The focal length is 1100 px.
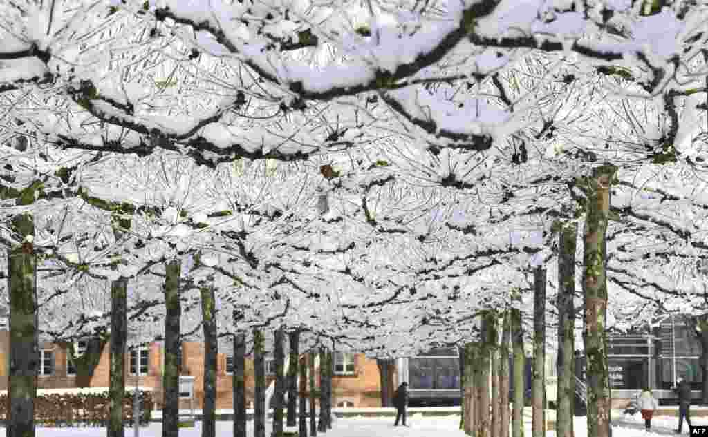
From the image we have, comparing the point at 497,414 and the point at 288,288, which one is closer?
the point at 288,288

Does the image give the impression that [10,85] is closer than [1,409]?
Yes

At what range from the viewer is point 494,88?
30.2 ft

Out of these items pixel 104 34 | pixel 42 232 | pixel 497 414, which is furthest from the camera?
pixel 497 414

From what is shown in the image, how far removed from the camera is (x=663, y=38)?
5379 mm

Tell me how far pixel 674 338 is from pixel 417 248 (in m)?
49.7

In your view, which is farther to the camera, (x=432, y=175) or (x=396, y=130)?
(x=432, y=175)

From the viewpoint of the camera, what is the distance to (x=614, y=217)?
1319 centimetres

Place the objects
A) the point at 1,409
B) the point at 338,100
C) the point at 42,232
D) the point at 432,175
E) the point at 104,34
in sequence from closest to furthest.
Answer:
the point at 338,100
the point at 104,34
the point at 432,175
the point at 42,232
the point at 1,409

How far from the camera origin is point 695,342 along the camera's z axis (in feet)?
208

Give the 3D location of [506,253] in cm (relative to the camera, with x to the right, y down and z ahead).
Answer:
(240, 56, 1727)

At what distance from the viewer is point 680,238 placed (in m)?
14.5

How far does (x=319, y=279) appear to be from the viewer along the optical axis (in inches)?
750

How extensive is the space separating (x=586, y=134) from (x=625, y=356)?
57.8 metres

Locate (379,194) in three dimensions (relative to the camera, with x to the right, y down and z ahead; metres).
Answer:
(0.33, -0.31, 13.99)

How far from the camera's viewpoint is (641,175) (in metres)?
12.4

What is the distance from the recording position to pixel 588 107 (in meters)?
9.52

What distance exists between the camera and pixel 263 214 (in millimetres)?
13016

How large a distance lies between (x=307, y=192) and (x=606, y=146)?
13.1ft

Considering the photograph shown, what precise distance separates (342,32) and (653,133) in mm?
4608

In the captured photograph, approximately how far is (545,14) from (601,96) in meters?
4.37

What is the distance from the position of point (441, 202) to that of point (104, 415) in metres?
27.2

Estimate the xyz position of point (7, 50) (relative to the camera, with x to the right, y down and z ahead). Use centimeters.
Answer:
(-182, -88, 576)
